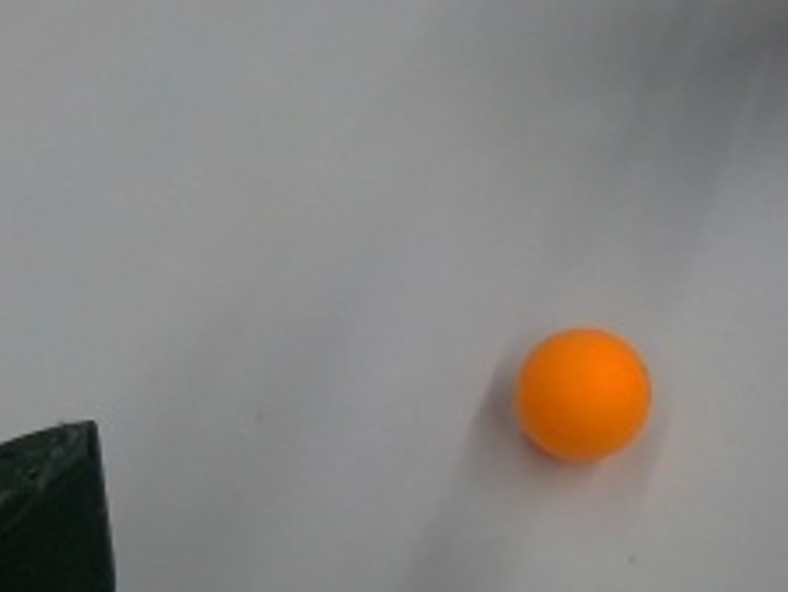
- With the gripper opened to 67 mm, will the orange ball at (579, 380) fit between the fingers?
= yes
